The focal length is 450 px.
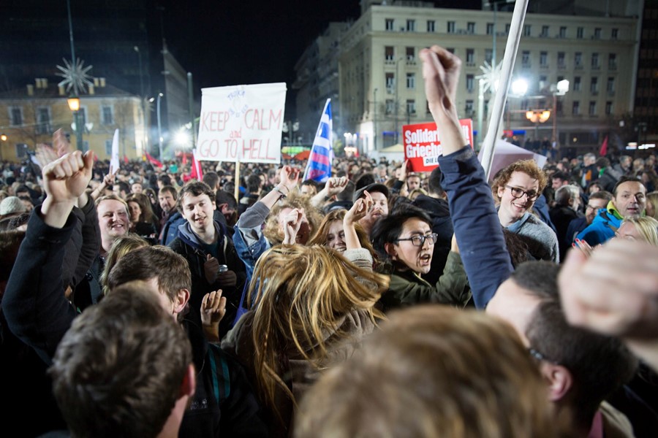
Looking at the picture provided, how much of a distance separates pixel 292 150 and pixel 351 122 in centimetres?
3140

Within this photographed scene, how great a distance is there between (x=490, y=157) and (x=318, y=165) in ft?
18.2

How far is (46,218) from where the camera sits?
1896 mm

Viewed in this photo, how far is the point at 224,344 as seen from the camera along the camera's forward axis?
7.58 ft

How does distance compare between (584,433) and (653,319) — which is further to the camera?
(584,433)

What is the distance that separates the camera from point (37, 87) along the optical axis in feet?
200

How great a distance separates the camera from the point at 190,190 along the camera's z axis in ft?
14.5

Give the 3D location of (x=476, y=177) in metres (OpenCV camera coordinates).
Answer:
(0.62, -0.18, 1.88)

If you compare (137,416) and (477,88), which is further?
(477,88)

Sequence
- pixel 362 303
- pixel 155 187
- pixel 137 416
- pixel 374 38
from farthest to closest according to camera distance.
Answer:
1. pixel 374 38
2. pixel 155 187
3. pixel 362 303
4. pixel 137 416

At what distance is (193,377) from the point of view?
143 centimetres

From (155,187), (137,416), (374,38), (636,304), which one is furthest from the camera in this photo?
(374,38)

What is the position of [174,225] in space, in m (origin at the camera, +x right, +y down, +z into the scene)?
(-1.76, 0.08, 5.12)

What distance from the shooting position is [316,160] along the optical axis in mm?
7723

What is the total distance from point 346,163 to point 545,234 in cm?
1611

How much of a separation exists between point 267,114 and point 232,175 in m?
9.49

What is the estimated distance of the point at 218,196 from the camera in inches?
284

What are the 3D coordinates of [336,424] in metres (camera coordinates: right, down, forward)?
(0.01, 0.37, 0.82)

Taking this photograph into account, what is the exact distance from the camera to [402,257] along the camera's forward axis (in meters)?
3.22

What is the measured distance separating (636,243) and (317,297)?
146cm

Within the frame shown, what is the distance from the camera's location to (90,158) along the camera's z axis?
7.28 feet

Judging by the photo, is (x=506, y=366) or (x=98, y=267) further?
(x=98, y=267)

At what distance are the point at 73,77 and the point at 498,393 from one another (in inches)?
930
